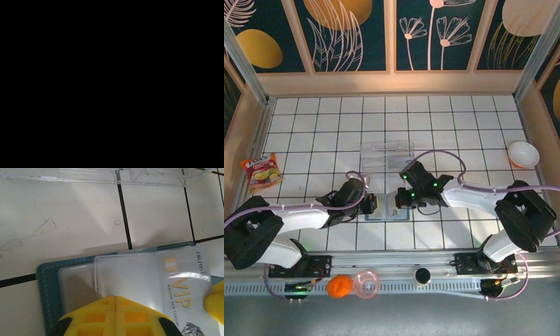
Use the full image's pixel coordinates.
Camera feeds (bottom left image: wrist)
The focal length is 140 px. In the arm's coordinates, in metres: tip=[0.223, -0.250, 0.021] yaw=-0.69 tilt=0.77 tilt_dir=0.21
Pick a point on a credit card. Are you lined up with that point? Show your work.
Credit card: pixel (182, 283)
Spot straight below the gripper: (104, 299)
Error right in the image ≈ 0.060 m
Error up in the image ≈ 0.011 m
Image right, in the arm's axes = (cos(yaw), sin(yaw)) = (cos(-0.69), sin(-0.69)) = (0.771, -0.637)
Image up, in the arm's axes = (-sin(yaw), cos(yaw)) = (0.637, 0.771)
Move = error right × image right + error up × image up = 0.060 × (0.771, -0.637) + 0.011 × (0.637, 0.771) = (0.053, -0.030) m
Goal = tip + move = (0.223, -0.250) + (0.053, -0.030) = (0.276, -0.280) m
Length of the move = √(0.053² + (-0.030)²) = 0.061 m
Lined up (within 0.02 m)? 0.061 ≥ 0.02, so no
